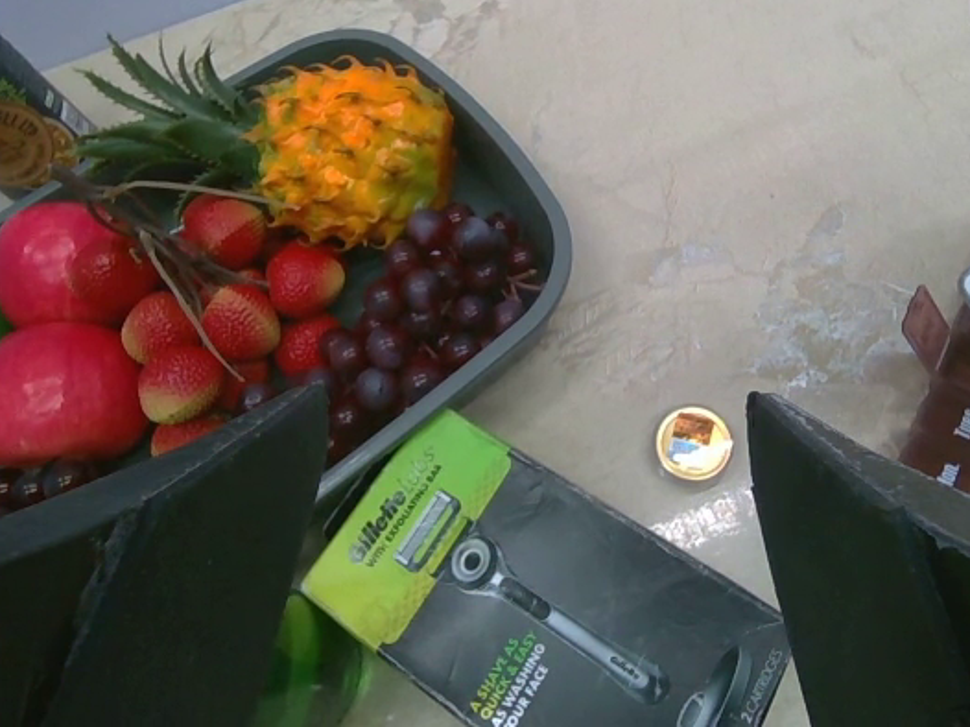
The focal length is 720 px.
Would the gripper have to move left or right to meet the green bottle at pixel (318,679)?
Left.
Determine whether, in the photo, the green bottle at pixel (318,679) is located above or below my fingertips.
Below.
